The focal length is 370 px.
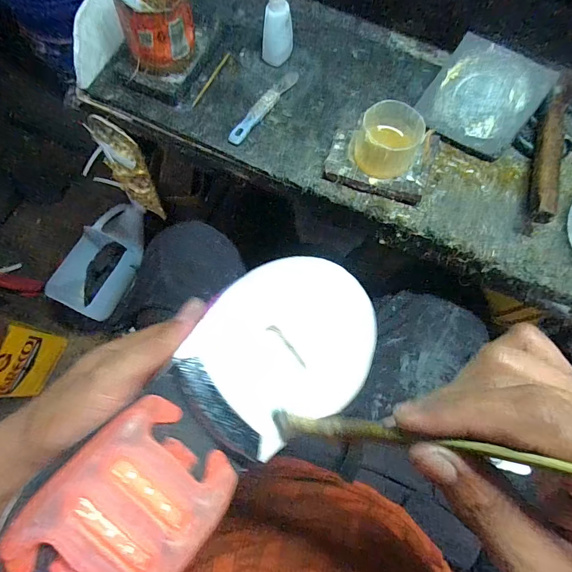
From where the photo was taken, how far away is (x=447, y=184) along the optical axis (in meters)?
0.431

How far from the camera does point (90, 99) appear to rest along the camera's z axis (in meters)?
0.477

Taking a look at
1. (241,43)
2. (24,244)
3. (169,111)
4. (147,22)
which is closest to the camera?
(147,22)

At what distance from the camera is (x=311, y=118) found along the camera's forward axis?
1.530 ft

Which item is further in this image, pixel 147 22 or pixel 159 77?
pixel 159 77

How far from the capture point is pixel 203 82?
0.474 m

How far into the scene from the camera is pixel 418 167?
1.405 feet

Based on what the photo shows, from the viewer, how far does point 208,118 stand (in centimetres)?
45.8

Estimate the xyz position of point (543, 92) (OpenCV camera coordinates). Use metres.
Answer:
(0.294, -0.221, 0.420)

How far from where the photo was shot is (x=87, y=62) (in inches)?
17.95

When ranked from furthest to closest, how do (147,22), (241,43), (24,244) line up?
(24,244) → (241,43) → (147,22)

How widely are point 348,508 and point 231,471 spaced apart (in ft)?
0.596

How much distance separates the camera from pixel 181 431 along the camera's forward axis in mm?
186

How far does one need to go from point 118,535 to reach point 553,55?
618 mm

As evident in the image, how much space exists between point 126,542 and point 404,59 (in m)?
0.580

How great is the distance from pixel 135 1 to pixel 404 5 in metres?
0.356

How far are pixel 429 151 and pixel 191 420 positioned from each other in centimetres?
40.1

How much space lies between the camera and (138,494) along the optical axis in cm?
16.9

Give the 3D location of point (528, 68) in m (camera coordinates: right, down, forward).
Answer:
(0.279, -0.250, 0.423)

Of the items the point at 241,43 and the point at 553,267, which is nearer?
the point at 553,267

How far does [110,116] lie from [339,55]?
12.36 inches

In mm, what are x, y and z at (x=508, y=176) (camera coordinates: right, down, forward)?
(262, -128, 431)

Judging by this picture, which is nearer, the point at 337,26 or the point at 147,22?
the point at 147,22
